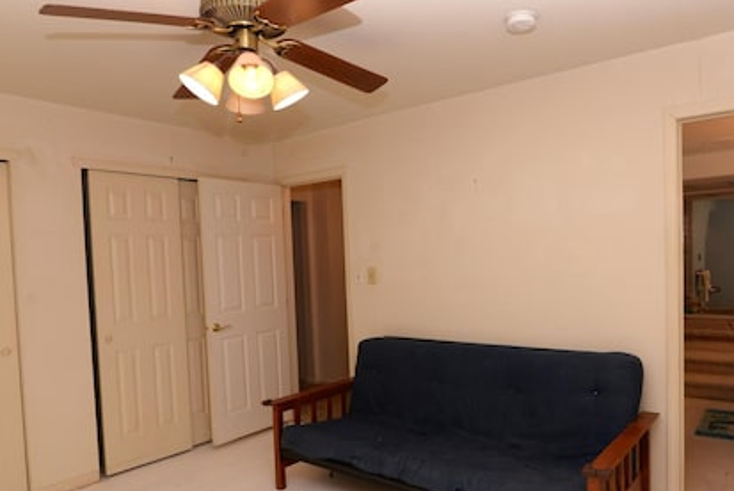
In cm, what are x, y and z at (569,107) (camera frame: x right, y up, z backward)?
(107, 72, -282)

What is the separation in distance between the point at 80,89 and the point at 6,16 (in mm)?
916

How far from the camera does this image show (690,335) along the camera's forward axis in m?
5.38

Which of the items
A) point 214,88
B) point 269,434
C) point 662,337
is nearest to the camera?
point 214,88

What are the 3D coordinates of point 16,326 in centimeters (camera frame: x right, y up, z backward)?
(-192, -46, -325)

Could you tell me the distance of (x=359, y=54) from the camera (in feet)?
8.63

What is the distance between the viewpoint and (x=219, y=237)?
13.1 feet

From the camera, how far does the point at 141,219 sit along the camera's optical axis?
3.77 meters

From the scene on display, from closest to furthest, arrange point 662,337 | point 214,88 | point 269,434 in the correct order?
point 214,88
point 662,337
point 269,434

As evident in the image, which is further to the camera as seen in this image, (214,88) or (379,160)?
(379,160)

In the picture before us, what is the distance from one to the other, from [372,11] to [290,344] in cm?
296

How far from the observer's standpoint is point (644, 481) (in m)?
2.47

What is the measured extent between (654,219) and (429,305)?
4.77 feet

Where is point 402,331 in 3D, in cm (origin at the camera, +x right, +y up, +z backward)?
(25, -58, -361)

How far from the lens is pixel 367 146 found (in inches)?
149

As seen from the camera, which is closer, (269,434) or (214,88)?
(214,88)

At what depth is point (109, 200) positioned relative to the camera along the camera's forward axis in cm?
363

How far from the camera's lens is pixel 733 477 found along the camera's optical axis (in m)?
2.80

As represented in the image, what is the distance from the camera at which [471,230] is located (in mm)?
3235

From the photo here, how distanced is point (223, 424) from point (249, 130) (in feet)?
6.84

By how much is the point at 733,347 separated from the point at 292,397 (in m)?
4.18

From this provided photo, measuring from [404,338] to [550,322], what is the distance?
922 millimetres

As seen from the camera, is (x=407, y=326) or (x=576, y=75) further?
(x=407, y=326)
